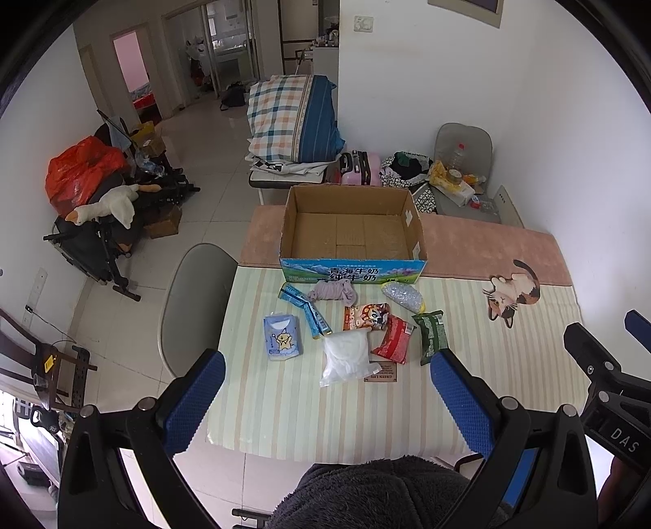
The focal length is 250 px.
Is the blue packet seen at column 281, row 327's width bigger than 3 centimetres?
Yes

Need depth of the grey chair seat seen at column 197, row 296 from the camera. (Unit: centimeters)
51.2

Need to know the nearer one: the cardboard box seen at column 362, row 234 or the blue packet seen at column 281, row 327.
blue packet

